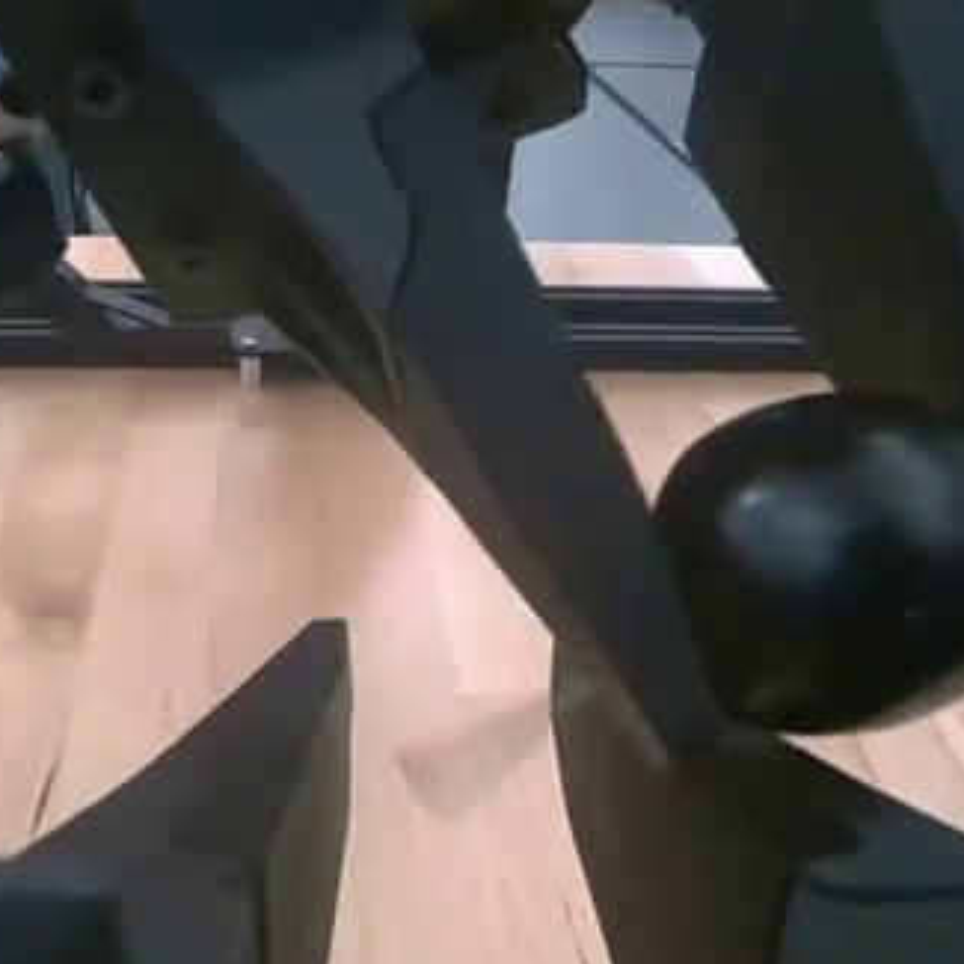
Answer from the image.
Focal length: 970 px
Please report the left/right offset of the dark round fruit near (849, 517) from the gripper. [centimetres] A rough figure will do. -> 3 centimetres right, more or less.
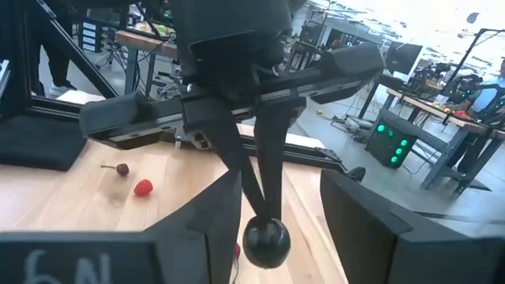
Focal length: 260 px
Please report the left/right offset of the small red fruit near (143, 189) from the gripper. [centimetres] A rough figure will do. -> 18 centimetres left, more or less.
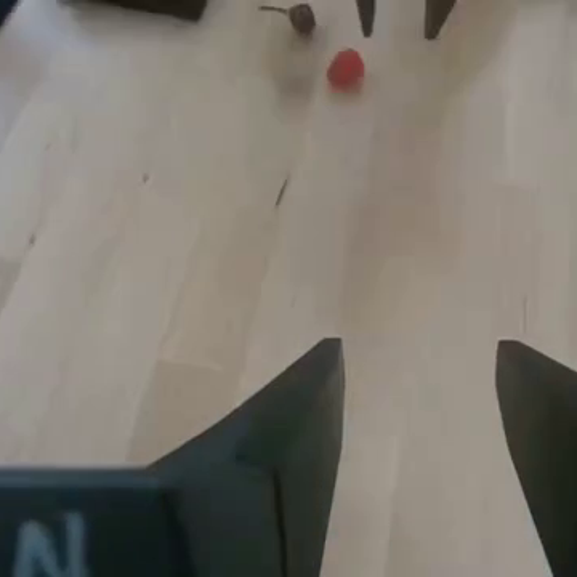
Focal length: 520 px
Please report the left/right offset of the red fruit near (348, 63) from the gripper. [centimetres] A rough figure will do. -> 2 centimetres left, more or less.
